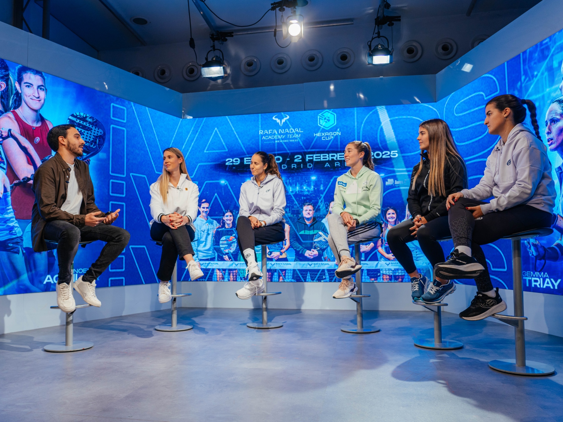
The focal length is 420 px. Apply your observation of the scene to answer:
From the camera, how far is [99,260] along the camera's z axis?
124 inches

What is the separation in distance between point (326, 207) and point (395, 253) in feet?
6.73

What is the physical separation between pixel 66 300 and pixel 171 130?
3151 millimetres

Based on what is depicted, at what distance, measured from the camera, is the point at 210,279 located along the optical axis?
536 centimetres

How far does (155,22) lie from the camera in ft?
20.4

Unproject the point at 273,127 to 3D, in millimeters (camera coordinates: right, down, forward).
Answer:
(-98, -1064, 5342)

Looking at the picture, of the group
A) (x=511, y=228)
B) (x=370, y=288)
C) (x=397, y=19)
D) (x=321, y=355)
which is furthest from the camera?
(x=397, y=19)

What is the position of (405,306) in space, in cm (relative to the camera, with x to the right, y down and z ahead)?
(144, 111, 483)

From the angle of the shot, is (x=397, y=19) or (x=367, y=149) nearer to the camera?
(x=367, y=149)

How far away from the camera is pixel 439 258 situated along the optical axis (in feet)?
9.11

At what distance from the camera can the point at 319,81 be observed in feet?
20.2

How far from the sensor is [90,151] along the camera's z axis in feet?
14.5

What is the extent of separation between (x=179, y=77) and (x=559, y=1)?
5112mm

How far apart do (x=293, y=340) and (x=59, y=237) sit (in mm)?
1817

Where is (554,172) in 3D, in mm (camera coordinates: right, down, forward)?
(2200, -310, 3326)

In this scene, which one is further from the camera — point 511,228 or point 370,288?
point 370,288

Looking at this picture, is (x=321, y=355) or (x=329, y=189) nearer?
(x=321, y=355)

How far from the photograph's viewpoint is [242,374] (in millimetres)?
2256

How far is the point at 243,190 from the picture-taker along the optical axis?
13.6ft

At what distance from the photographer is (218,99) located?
5547mm

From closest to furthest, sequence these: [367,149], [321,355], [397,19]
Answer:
[321,355]
[367,149]
[397,19]

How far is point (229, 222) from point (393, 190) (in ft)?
6.80

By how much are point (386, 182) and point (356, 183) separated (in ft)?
4.84
